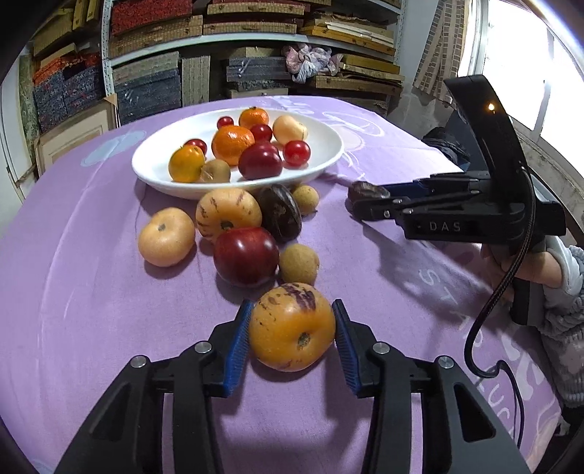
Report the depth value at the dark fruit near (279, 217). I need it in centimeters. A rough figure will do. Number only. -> 15
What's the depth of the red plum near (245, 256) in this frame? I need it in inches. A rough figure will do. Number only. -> 5
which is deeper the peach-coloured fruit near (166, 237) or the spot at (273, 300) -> peach-coloured fruit near (166, 237)
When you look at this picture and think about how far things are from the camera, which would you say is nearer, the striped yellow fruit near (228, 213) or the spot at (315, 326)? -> spot at (315, 326)
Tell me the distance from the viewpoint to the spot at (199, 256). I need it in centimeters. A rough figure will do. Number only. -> 16
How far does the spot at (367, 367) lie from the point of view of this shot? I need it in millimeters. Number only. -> 70
